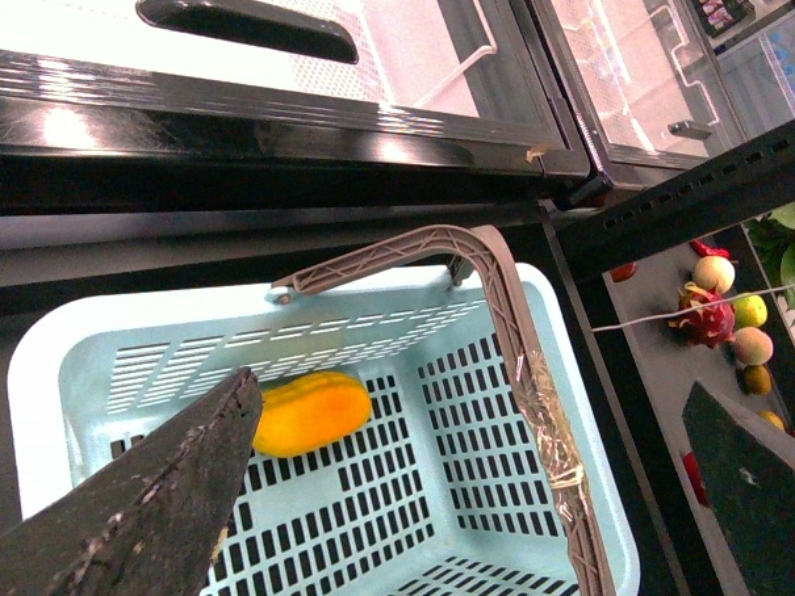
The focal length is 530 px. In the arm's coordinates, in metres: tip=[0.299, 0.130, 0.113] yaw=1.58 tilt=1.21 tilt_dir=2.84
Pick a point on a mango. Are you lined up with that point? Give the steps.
Mango: at (310, 414)
Where the gripper would land if lowered vertically: (141, 520)
Error right in the image: about 0.134 m
Error up in the image: about 0.112 m
Image right, in the arm's axes = (cos(yaw), sin(yaw)) = (cos(1.58), sin(1.58)) = (-0.009, 1.000)
Image up, in the arm's axes = (-sin(yaw), cos(yaw)) = (-1.000, -0.009)
Move = error right * image right + error up * image up = 0.134 * (-0.009, 1.000) + 0.112 * (-1.000, -0.009) = (-0.113, 0.133) m
Goal = tip + move = (0.299, 0.130) + (-0.113, 0.133) = (0.186, 0.263) m
Distance to move = sqrt((-0.113)^2 + 0.133^2) = 0.175 m
Lined up (within 0.02 m)? 0.175 >= 0.02, so no
